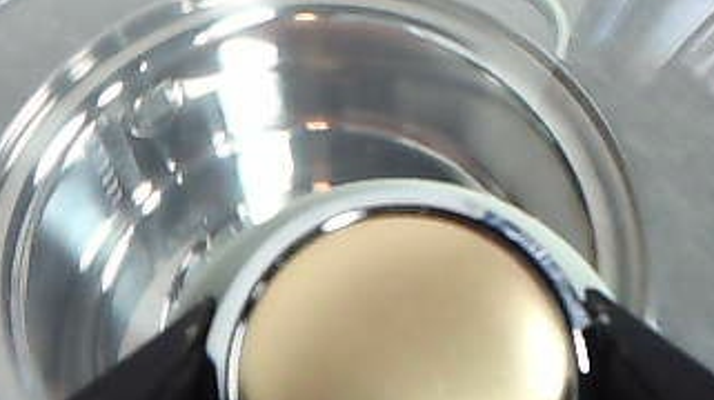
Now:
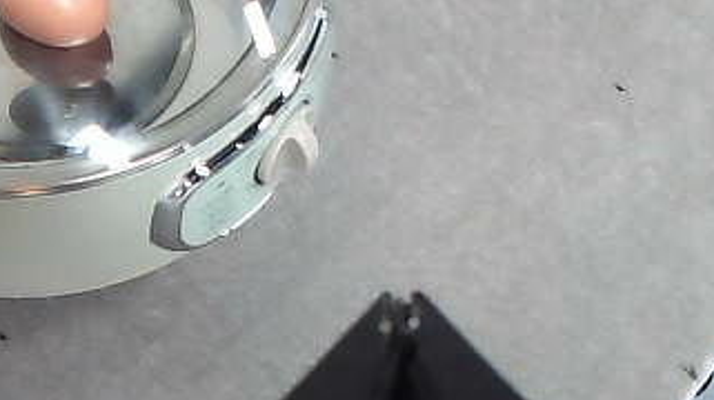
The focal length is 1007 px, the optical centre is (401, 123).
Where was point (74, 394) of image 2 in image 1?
out of view
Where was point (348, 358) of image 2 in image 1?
on the gripper
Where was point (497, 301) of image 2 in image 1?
out of view
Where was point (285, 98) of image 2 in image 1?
out of view
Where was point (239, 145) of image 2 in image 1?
out of view
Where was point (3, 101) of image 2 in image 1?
out of view
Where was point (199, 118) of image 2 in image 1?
out of view
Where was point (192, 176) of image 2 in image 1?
out of view
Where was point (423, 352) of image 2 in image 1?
on the gripper
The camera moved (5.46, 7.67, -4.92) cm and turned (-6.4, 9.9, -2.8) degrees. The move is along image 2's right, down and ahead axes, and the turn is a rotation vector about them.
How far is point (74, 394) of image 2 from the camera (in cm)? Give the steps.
Same point in image 1: out of view, so can't triangulate
Depth ~ 45.1 cm
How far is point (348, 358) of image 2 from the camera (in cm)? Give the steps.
Same point in image 1: it moves with the camera, so can't triangulate
Depth ~ 10.9 cm
